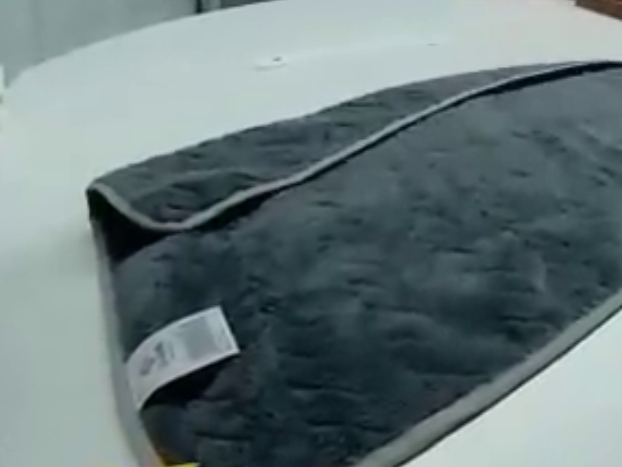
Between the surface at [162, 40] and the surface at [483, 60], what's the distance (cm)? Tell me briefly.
The distance from the surface at [162, 40] to the surface at [483, 60] is 60.1 cm.
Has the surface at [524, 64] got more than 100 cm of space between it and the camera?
Nope.
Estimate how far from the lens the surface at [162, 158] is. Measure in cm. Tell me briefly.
Measured from the camera, the surface at [162, 158] is 31.1 cm away.
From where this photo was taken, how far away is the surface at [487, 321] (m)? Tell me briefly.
The range from the camera to the surface at [487, 321] is 0.191 m.
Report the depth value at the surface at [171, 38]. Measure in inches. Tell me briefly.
The estimated depth of the surface at [171, 38] from the camera is 32.1 in.
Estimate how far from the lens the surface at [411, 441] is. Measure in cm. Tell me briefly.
The surface at [411, 441] lies at roughly 15.3 cm from the camera.
